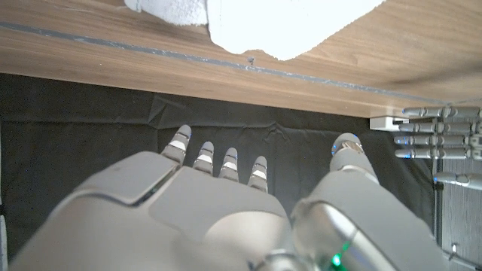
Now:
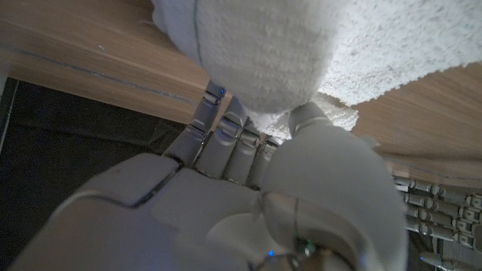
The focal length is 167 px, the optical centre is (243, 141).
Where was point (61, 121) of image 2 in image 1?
[53, 111]
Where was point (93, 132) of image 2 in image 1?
[89, 117]
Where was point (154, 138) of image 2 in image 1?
[153, 113]
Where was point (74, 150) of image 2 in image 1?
[75, 138]
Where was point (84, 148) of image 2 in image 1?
[85, 135]
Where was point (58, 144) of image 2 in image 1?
[57, 134]
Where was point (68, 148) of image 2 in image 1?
[68, 137]
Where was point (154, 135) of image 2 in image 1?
[152, 111]
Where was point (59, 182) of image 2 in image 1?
[69, 171]
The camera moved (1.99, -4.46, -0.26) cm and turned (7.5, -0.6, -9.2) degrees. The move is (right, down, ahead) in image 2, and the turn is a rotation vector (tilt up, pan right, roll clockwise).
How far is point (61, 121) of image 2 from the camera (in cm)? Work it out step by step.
In image 1: (53, 111)
Lens distortion: small
With the camera's turn undone = (53, 111) rotated by (-7.5, 0.6, 9.2) degrees = (67, 105)
Parallax in y = 105 - 121 = -16 px
Pixels from centre = 105 - 141 = -36 px
Depth = (focal length × move down - pixels from centre × move ahead) / parallax = (167 × (-4.46) - (-36) × (-0.26)) / (-16) = (-744.82 - 9.36) / (-16) = -754.18 / (-16) = 47.1 cm
